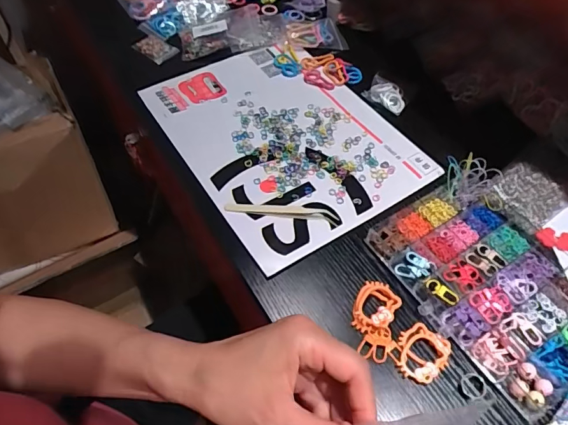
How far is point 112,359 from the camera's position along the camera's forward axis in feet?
1.01

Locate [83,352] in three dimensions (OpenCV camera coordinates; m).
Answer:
(-0.151, 0.106, 0.327)

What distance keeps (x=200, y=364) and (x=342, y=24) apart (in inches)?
22.20

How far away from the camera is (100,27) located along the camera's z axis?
2.247ft

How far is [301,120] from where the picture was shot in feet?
1.81

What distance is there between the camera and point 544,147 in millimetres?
516

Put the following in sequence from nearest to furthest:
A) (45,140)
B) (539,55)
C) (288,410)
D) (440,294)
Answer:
(288,410) < (440,294) < (539,55) < (45,140)

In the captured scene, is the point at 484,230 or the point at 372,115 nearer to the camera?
the point at 484,230

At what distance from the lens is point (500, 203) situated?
1.505 feet

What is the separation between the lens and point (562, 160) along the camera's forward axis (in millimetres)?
507

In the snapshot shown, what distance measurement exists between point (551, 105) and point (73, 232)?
94.6cm

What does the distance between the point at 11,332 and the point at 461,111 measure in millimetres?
546

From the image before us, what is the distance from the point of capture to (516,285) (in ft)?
1.34

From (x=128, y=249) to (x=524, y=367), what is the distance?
824 mm

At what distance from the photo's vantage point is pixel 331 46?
648 millimetres

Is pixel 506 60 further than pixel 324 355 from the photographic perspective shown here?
Yes

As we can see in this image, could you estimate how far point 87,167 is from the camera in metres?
0.93

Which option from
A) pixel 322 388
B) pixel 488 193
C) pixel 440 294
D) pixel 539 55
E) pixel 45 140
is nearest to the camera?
pixel 322 388

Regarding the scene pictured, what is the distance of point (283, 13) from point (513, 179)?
43.7cm

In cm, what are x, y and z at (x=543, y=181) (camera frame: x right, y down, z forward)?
(28.4, -3.4, 47.6)

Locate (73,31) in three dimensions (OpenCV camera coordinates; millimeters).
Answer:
(-386, -333, 798)

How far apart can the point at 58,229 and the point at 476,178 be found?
0.89m
